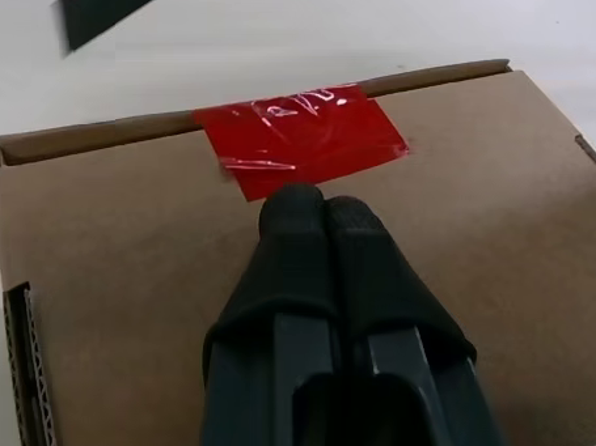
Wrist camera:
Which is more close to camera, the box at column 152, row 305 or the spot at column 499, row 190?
the box at column 152, row 305
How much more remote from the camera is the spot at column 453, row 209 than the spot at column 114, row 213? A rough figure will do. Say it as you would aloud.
one inch
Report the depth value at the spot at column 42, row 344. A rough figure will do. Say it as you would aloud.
three inches
